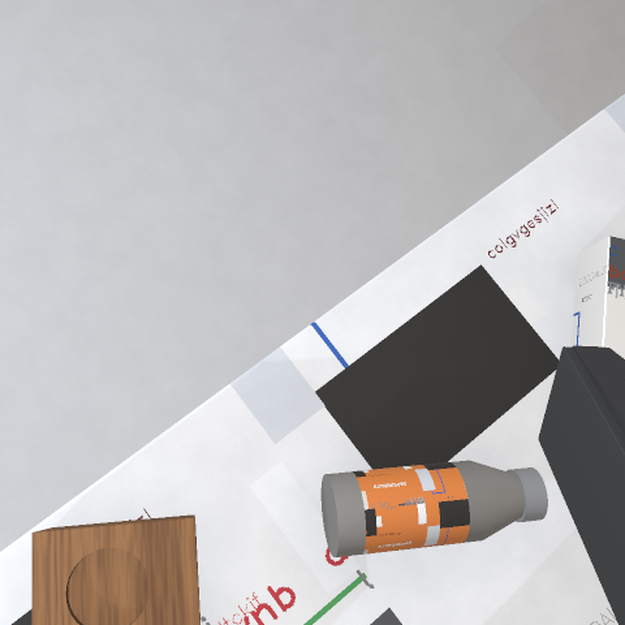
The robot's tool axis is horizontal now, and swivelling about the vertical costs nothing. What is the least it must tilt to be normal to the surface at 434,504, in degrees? 88 deg
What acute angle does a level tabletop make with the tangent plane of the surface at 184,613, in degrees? 0 deg
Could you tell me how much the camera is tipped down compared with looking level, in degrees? 73 deg
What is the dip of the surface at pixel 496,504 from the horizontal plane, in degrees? 22 deg
